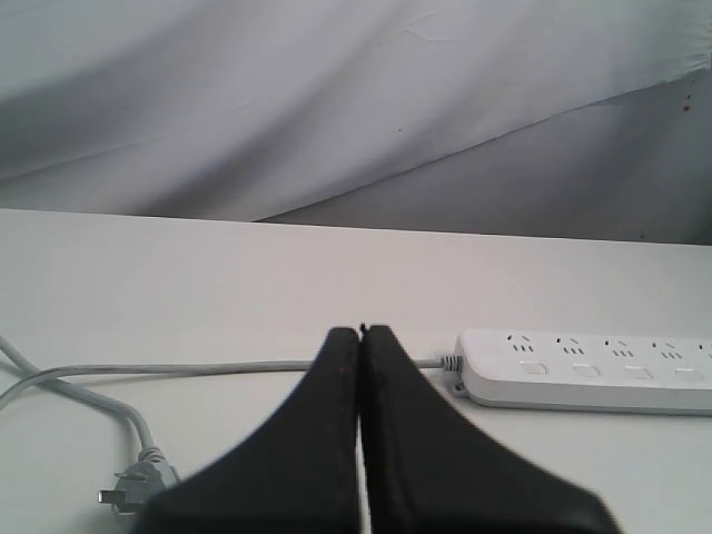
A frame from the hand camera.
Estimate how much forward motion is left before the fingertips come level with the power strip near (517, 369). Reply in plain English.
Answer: The along-axis distance from the fingertips to the power strip near (517, 369) works out to 25.5 cm.
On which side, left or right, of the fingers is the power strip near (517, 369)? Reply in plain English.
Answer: Relative to the gripper, the power strip near (517, 369) is on the right.
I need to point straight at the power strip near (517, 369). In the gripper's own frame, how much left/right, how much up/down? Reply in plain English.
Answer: Aligning the claw with the power strip near (517, 369) in gripper coordinates takes 12.2 cm right and 16.5 cm down.
